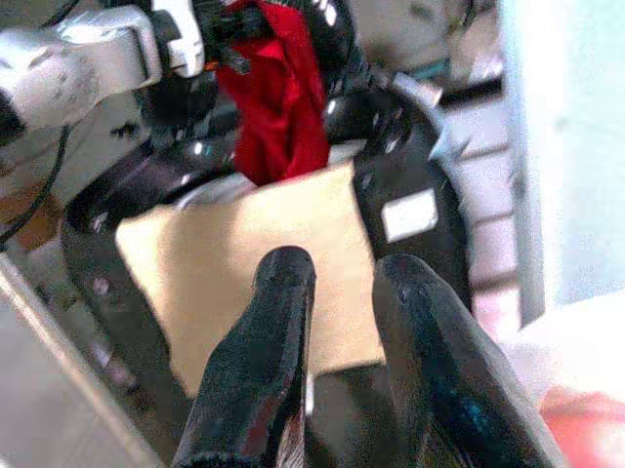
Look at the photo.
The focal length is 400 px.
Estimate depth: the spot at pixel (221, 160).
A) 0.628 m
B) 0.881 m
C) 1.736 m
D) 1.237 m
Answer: B)
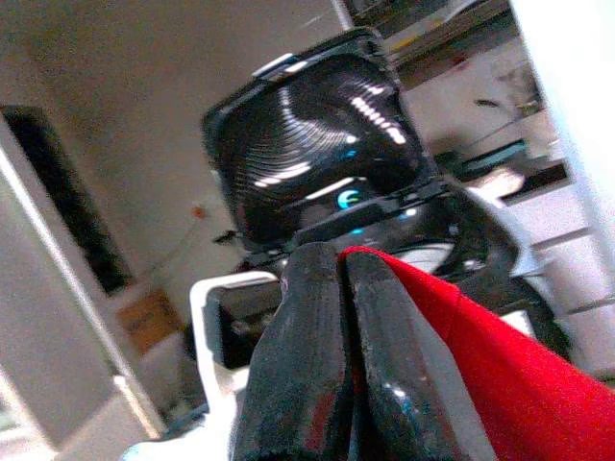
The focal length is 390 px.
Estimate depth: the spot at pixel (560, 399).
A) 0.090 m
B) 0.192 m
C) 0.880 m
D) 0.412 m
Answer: A)
